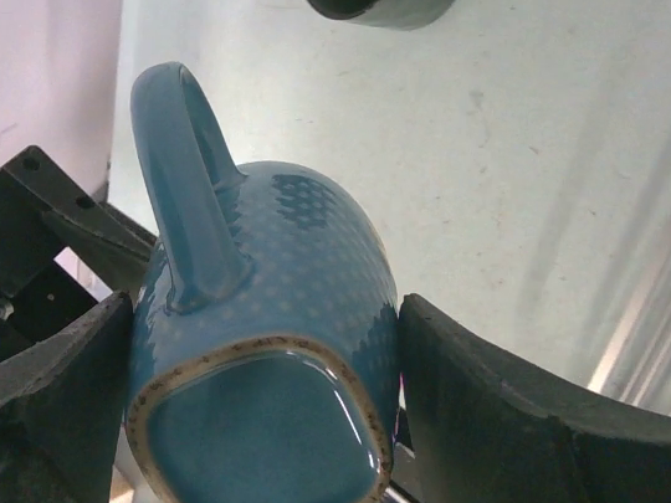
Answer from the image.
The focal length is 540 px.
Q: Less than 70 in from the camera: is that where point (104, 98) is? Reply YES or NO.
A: YES
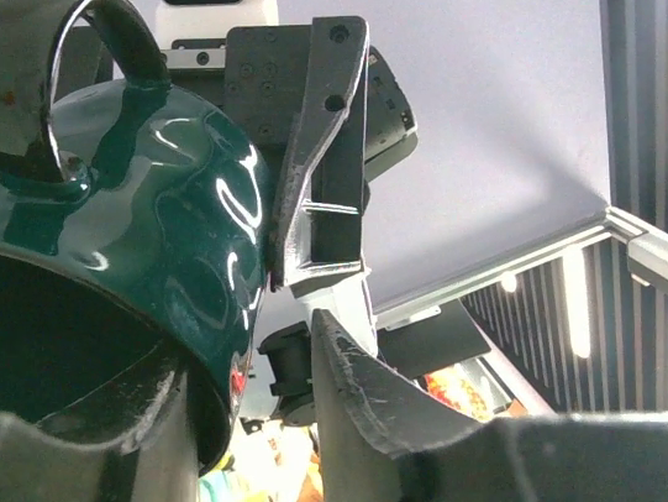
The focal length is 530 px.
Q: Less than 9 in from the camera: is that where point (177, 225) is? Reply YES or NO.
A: YES
